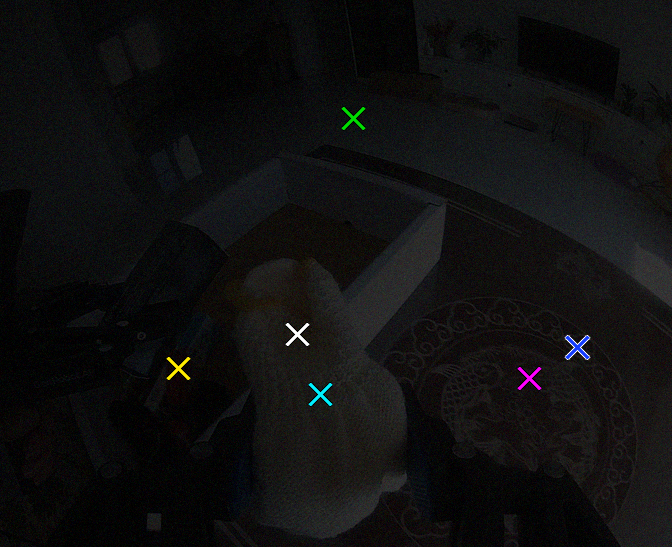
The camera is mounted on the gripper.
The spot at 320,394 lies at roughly 9.6cm from the camera.
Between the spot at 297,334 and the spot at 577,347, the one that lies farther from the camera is the spot at 577,347.
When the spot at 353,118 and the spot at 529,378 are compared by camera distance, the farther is the spot at 353,118.
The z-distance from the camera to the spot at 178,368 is 31.3cm.
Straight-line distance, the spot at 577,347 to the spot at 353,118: 248.8cm.
